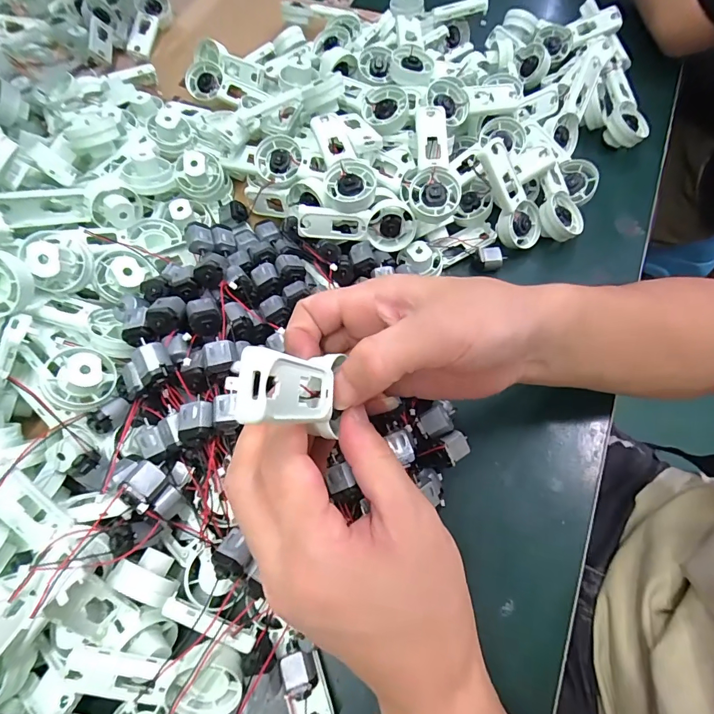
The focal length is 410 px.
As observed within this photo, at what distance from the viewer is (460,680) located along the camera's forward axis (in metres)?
0.16

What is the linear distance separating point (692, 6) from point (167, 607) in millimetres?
664

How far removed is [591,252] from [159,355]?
0.37m

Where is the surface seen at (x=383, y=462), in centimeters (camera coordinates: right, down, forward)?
(1.2, 4.6, 17.8)

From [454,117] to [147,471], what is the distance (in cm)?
36.0

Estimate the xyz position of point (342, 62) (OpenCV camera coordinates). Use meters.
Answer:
(-0.014, -0.281, 0.390)

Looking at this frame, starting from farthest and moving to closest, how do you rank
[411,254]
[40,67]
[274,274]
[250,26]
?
[250,26] > [40,67] > [411,254] > [274,274]

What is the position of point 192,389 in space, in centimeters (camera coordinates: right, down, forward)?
(-10.0, 2.0, 24.9)

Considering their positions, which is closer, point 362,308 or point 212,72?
point 362,308

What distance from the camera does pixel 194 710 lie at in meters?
0.23

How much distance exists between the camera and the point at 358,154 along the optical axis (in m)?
0.33

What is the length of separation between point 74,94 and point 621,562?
0.68 m

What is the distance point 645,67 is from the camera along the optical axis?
452 millimetres

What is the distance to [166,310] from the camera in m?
0.25

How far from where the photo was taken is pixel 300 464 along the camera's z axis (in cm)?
16.0

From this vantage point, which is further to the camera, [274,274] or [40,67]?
[40,67]

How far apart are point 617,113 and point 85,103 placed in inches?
20.53

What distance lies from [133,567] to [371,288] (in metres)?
0.21

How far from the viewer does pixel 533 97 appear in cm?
38.0

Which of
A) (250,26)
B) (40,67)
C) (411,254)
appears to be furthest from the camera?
(250,26)

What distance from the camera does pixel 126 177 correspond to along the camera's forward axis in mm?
332

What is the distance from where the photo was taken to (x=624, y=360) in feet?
0.80

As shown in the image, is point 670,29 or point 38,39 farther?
point 38,39
